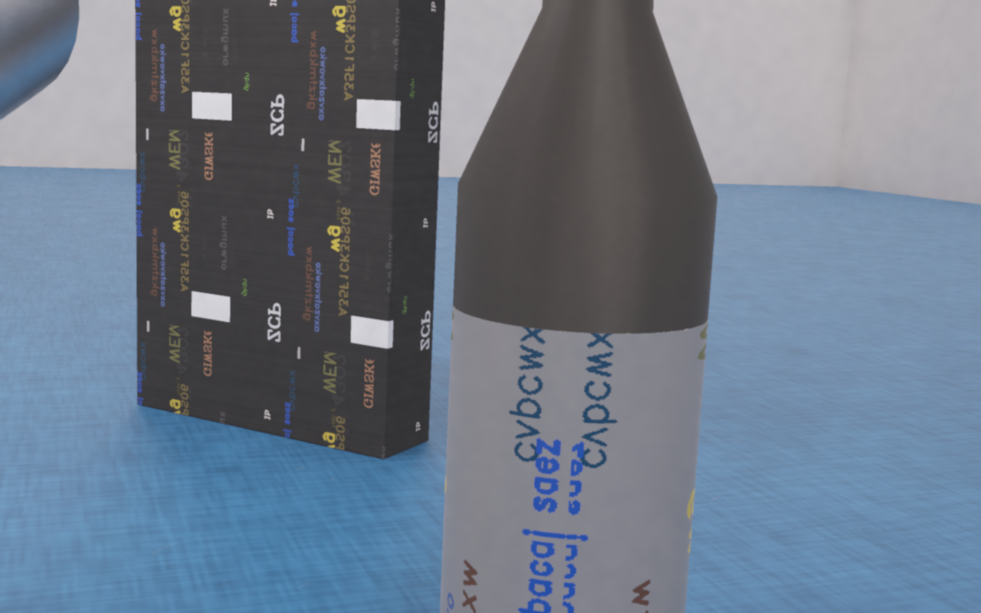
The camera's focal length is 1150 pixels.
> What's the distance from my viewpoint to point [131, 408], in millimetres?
Estimated at 773 millimeters.
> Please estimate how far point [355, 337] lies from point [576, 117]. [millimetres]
approx 396 millimeters
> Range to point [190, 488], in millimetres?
Close to 620 millimeters.
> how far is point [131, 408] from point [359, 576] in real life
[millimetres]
The distance is about 321 millimeters.
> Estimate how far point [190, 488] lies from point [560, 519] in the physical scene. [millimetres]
Close to 355 millimeters.
